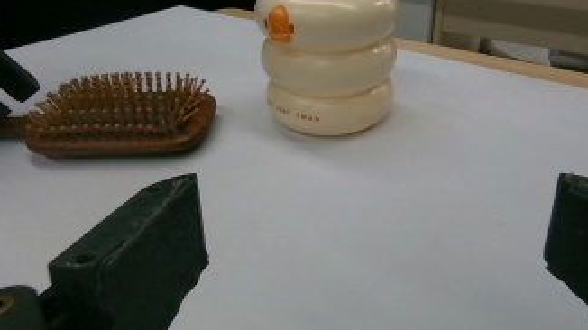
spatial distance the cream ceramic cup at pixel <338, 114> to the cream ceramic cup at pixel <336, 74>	30 millimeters.
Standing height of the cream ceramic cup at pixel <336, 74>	63 millimeters.
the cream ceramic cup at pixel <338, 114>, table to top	30 millimeters.
